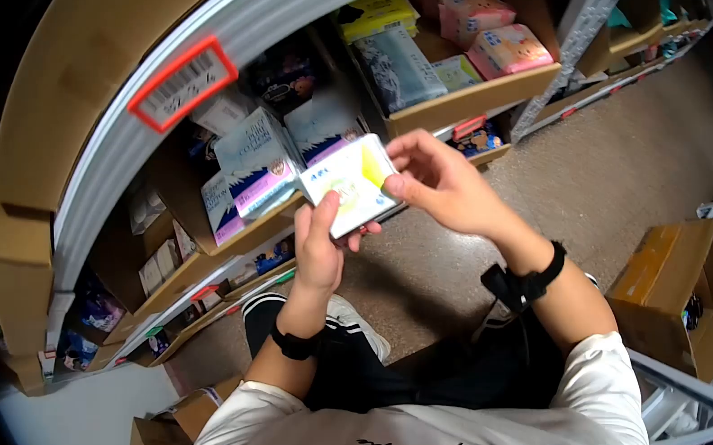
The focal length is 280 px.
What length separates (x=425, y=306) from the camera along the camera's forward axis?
85.8 centimetres

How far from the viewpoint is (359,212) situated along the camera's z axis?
0.27 metres

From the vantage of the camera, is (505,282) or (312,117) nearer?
(505,282)

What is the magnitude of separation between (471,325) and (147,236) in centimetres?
97.9

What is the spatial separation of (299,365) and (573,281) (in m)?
0.36

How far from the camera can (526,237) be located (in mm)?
248

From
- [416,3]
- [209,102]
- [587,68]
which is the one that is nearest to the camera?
[209,102]

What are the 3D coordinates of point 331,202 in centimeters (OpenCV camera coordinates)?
(-2.3, -1.9, 25.8)

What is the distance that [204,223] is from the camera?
0.42 m

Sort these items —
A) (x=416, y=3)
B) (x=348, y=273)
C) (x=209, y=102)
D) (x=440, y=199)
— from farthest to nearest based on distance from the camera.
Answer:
(x=348, y=273)
(x=416, y=3)
(x=209, y=102)
(x=440, y=199)

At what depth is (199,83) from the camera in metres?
0.14

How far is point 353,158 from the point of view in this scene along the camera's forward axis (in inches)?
10.16

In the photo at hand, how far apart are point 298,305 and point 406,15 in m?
0.45

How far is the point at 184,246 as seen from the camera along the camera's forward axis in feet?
1.48

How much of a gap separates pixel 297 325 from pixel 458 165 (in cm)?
25.3

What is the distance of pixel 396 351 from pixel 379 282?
0.25 meters

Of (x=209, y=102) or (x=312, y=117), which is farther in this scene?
(x=312, y=117)

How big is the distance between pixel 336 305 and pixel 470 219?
0.72m

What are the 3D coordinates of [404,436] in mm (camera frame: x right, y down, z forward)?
(44, 230, 231)

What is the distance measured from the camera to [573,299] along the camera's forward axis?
231mm

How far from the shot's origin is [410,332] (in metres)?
0.87

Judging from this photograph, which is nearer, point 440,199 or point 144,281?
point 440,199

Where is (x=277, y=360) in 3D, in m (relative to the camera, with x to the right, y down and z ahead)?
(-0.107, 0.176, 0.318)
